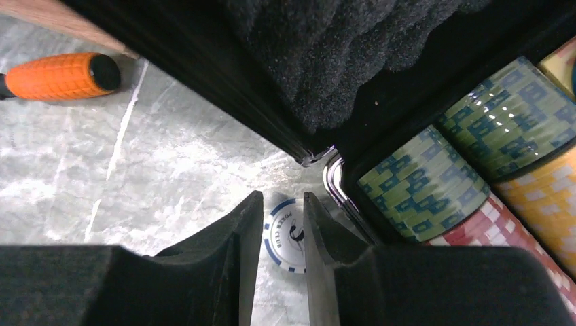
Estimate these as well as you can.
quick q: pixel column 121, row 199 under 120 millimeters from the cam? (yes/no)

No.

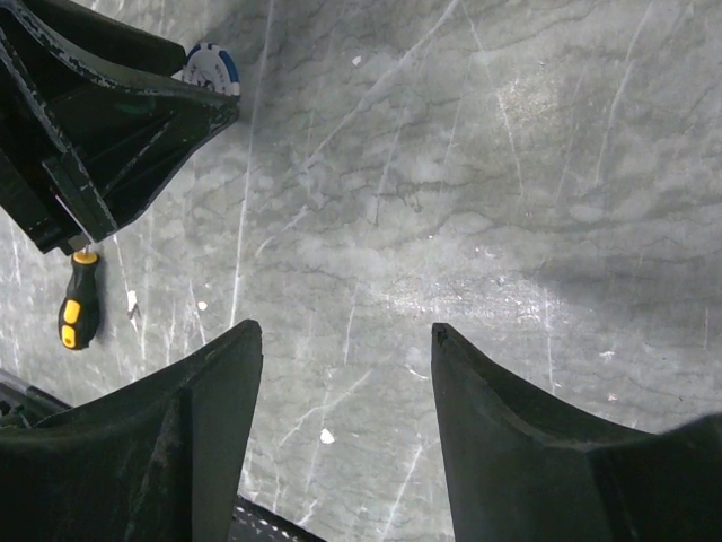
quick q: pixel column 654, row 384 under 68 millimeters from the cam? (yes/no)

No.

